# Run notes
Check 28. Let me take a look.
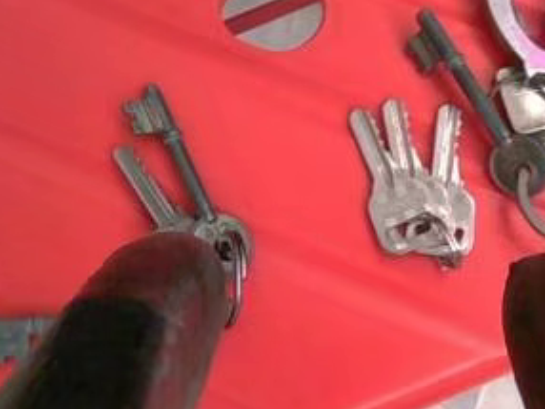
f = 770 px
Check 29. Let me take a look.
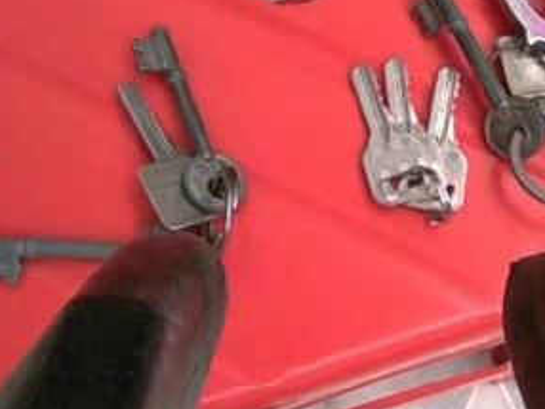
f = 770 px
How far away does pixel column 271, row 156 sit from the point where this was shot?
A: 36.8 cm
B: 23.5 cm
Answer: B
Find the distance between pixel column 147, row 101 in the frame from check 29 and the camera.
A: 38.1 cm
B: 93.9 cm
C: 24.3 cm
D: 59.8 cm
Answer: C
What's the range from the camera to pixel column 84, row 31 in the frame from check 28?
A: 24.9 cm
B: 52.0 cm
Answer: A
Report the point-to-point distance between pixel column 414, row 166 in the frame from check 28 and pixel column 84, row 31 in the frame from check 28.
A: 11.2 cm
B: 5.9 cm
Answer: A
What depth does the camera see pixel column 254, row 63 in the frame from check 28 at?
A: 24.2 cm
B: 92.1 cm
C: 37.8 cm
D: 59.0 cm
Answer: A
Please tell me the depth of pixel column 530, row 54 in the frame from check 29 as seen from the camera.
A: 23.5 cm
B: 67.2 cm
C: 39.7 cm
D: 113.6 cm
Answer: A
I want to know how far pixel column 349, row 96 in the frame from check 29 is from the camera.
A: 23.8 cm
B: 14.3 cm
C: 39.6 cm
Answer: A
